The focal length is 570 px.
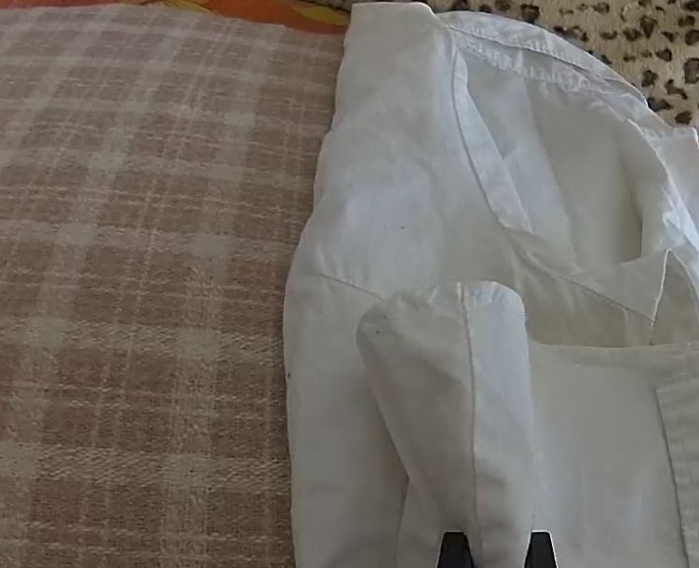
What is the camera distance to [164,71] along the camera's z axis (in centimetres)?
24.9

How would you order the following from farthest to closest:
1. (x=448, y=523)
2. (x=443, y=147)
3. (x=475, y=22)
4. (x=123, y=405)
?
(x=475, y=22) > (x=443, y=147) > (x=123, y=405) > (x=448, y=523)

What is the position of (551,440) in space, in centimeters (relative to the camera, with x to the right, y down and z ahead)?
(5.3, 4.1, 13.8)

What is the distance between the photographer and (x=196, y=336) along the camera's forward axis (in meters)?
0.164

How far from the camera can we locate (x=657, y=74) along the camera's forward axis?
367mm

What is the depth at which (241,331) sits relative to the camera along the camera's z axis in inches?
6.66

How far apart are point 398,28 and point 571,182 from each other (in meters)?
0.120

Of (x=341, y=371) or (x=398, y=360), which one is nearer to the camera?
(x=398, y=360)

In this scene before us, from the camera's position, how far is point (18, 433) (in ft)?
0.428

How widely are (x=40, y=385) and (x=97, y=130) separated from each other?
0.114 m

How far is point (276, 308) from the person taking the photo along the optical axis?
177 millimetres

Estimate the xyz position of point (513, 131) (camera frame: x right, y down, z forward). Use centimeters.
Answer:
(7.8, -7.9, 27.1)

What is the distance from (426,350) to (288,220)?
9.7 centimetres

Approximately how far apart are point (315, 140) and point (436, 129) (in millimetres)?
53

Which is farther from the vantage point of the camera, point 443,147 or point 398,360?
point 443,147

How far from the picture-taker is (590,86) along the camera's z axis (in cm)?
33.2

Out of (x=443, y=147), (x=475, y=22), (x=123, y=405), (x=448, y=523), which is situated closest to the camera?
(x=448, y=523)

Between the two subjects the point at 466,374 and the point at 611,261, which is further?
the point at 611,261

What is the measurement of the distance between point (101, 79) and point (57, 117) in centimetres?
3.4

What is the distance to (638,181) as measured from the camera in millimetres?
262

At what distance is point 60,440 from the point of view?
0.133m

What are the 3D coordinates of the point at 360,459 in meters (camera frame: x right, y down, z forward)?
(0.002, 0.043, 0.134)
